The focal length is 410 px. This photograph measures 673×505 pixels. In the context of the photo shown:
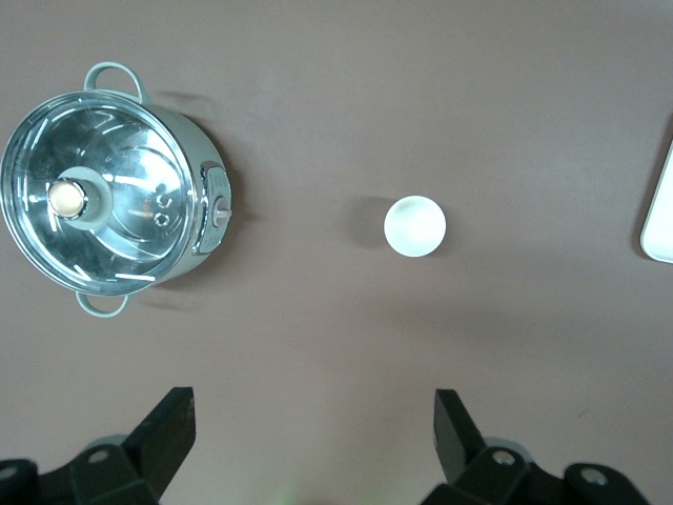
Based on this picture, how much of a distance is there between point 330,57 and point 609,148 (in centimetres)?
40.8

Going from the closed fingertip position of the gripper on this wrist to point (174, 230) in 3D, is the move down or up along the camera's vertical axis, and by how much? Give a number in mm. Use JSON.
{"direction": "up", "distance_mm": 96}

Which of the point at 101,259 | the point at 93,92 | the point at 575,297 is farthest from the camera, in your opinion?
the point at 575,297

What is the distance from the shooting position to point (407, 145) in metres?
0.58

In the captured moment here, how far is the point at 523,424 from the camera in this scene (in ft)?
2.10

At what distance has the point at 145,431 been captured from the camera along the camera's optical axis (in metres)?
0.12

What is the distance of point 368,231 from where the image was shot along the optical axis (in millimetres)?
603

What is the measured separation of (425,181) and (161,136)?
0.35 meters

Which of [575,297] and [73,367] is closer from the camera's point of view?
[575,297]

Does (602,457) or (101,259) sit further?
(602,457)

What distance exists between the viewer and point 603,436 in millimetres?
636

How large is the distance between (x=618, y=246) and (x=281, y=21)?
57.6cm

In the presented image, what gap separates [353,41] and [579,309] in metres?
0.51

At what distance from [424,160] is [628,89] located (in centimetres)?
28.7

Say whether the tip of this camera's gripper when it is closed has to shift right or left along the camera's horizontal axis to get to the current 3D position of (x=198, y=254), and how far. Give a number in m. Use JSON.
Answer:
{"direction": "left", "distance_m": 0.171}

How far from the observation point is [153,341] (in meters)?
0.66

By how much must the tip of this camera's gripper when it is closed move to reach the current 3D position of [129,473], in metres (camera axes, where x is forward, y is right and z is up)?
(-0.060, -0.044, 0.006)

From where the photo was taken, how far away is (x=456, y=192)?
0.58 m

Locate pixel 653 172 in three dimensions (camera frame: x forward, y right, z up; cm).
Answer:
(56.4, 43.8, 11.9)

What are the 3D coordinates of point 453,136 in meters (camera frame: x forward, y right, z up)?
(0.572, 0.160, 0.170)

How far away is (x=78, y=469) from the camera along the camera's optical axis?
0.336 ft

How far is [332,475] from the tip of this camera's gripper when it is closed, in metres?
0.60

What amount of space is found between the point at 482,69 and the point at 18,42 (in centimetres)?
66.1

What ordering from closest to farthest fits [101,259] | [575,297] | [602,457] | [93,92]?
[93,92] < [101,259] < [575,297] < [602,457]

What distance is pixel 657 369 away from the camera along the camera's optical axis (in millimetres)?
613

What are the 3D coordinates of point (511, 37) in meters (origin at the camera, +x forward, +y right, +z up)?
(0.545, 0.232, 0.296)

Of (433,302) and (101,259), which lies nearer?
(101,259)
